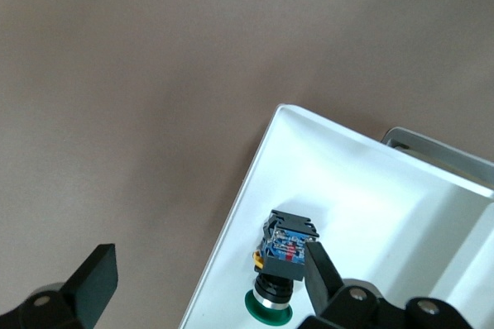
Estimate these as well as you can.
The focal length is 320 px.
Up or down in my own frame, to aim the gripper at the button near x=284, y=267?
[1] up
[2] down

2

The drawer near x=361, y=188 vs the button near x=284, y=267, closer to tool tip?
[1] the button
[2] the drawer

1

